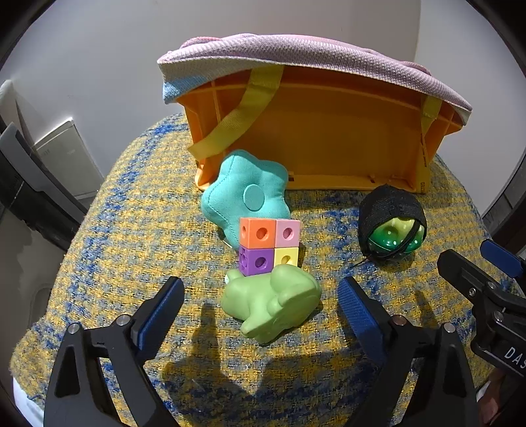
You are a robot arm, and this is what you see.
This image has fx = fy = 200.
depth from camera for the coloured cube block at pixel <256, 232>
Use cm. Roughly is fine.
13 centimetres

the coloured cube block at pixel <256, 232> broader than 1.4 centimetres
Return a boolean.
True

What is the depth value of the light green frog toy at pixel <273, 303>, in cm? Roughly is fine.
9 centimetres

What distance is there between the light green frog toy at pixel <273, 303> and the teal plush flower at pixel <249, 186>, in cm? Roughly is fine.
9 centimetres

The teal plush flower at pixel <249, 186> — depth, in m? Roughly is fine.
0.15 metres

